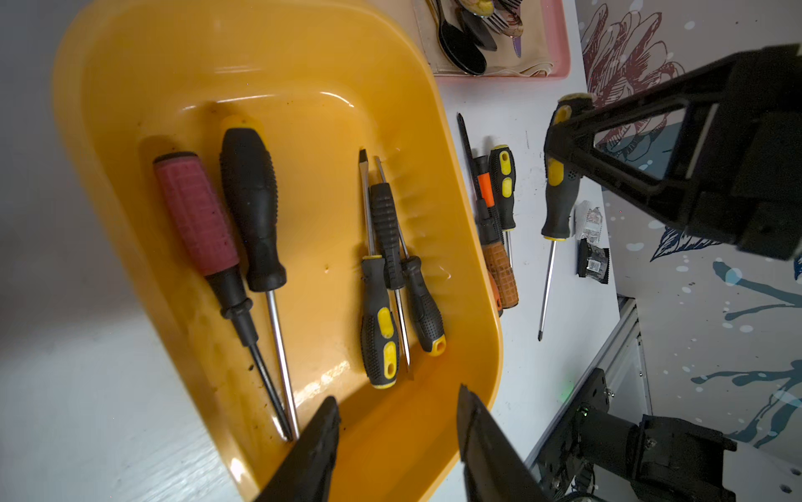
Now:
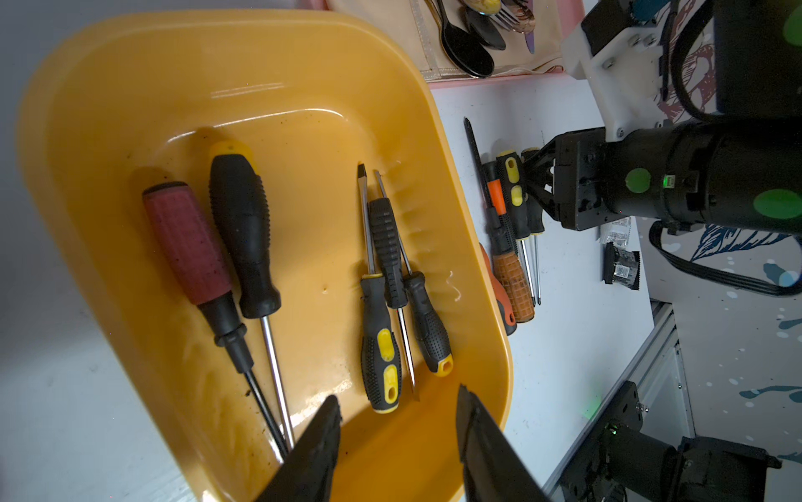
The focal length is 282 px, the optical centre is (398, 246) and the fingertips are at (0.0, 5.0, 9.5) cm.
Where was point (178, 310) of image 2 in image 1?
[185, 280]
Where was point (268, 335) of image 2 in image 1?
[273, 310]
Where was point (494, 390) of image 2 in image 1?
[484, 371]
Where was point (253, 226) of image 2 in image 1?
[262, 200]
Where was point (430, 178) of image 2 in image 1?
[429, 164]
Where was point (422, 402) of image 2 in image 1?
[416, 381]
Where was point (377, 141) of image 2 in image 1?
[379, 128]
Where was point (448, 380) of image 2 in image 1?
[441, 359]
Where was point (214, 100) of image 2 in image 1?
[221, 75]
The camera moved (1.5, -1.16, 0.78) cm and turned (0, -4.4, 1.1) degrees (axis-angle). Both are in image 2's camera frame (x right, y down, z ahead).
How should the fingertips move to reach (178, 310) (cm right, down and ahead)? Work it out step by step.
Same point in image 1: (185, 280)
Lens distortion: small
With the camera's turn undone = (185, 280) rotated by (0, 4.4, -1.1) degrees = (218, 282)
Parallax in x = 218 - 178 = 40 px
Pixels from centre = 218 - 398 = -180 px
Depth = (focal length × move right - pixels from centre × move ahead) / parallax = (282 × 1.5 - (-180) × 0.78) / 40 = (423 - (-140.4)) / 40 = 563.4 / 40 = 14.1 cm
Right of the camera ≈ -11.1 cm
Down from the camera ≈ 3.0 cm
From the fingertips = (right, down, depth) - fingertips = (-11.1, 3.0, 14.1) - (0.0, 5.0, 9.5) = (-11.1, -2.0, 4.6) cm
Is that point where the fingertips would close? no
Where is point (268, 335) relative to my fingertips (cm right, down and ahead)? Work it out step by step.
Same point in image 1: (273, 310)
Lens distortion: small
With the camera's turn undone = (273, 310) rotated by (0, 4.4, -1.1) degrees = (299, 310)
Parallax in x = 299 - 268 = 31 px
Pixels from centre = 299 - 398 = -99 px
Depth = (focal length × move right - pixels from centre × move ahead) / parallax = (282 × 1.5 - (-99) × 0.78) / 31 = (423 - (-77.22)) / 31 = 500.22 / 31 = 16.1 cm
Right of the camera ≈ -7.5 cm
Down from the camera ≈ 4.8 cm
From the fingertips = (right, down, depth) - fingertips = (-7.5, 4.8, 16.1) - (0.0, 5.0, 9.5) = (-7.5, -0.2, 6.6) cm
Is that point where the fingertips would close? no
